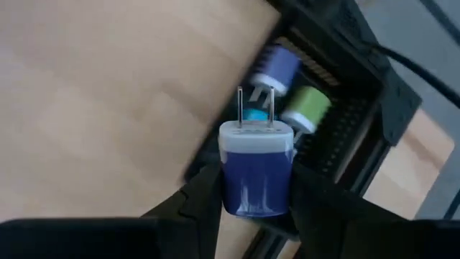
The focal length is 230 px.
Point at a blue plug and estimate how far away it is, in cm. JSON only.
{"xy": [256, 141], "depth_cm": 8.4}
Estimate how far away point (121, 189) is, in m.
0.200
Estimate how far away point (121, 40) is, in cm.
18.8
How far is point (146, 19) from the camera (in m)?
0.191
